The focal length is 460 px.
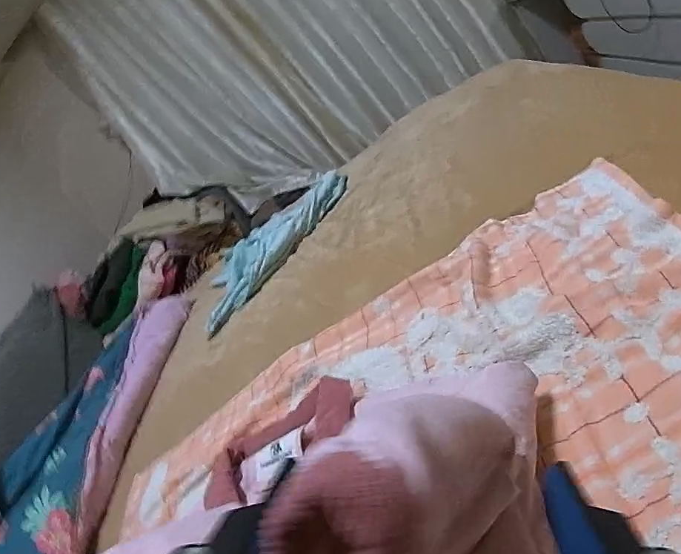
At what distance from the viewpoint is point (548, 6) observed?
2001mm

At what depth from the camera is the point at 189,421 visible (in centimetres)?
82.6

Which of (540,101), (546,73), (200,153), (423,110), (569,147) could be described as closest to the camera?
(569,147)

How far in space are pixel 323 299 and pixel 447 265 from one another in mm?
290

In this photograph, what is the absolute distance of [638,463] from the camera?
21.1 cm

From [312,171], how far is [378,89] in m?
0.603

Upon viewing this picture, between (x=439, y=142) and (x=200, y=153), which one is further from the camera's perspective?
(x=200, y=153)

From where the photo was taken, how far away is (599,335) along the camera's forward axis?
30.3cm

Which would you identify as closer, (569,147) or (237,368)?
(569,147)

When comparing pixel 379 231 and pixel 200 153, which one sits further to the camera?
pixel 200 153

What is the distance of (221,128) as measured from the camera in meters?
2.554

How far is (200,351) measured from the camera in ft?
3.642

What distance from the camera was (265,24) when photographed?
2296 millimetres

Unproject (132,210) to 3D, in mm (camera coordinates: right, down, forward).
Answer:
(-1400, -480, 2810)

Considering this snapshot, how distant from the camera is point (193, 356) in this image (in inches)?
44.52

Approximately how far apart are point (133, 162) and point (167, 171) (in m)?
0.331

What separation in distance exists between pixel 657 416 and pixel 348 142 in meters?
2.562

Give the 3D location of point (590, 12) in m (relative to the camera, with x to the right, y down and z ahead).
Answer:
(0.960, -1.183, 1.480)

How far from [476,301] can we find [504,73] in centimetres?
106.5

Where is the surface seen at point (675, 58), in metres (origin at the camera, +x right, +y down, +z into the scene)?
(1.069, -0.824, 1.116)

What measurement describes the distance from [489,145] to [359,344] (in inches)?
18.96

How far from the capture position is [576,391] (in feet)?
0.938

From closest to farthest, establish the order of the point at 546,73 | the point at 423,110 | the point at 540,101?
the point at 540,101
the point at 546,73
the point at 423,110
